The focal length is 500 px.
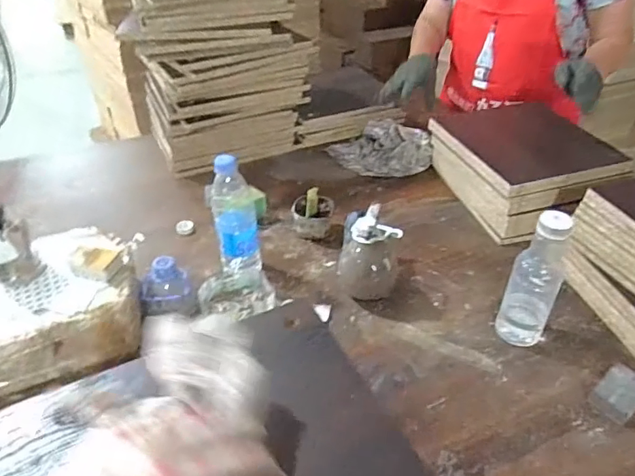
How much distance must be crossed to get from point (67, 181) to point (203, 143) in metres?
0.304

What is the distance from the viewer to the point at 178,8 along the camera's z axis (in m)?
0.892

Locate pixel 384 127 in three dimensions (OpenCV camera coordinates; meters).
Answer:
(0.147, -0.242, 1.075)

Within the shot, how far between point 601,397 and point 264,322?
46.8cm

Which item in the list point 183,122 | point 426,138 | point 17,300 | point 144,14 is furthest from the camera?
point 426,138

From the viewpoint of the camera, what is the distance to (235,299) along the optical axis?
0.736 m

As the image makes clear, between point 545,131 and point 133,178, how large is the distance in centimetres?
87.1

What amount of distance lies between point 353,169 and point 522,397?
611 mm

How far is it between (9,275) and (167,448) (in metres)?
0.509

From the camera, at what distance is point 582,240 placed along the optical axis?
2.565 ft

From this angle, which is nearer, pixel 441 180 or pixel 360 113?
pixel 441 180

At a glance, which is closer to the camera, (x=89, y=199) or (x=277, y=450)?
(x=277, y=450)

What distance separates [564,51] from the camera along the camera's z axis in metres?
1.164

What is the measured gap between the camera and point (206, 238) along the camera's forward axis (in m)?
0.901

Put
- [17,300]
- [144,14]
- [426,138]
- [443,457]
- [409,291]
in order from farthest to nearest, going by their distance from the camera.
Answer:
[426,138] > [144,14] > [409,291] > [17,300] > [443,457]

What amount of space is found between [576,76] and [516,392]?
62.7cm

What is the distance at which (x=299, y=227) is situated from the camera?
899 mm

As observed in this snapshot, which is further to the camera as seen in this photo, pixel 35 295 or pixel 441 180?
pixel 441 180

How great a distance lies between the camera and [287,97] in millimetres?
1057

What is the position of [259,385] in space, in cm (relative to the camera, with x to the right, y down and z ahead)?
(-4.2, 10.6, 35.7)

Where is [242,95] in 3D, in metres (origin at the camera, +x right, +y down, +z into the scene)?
(-0.152, -0.291, 1.011)

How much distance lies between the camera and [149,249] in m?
0.893

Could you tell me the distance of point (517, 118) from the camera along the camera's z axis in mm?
1033
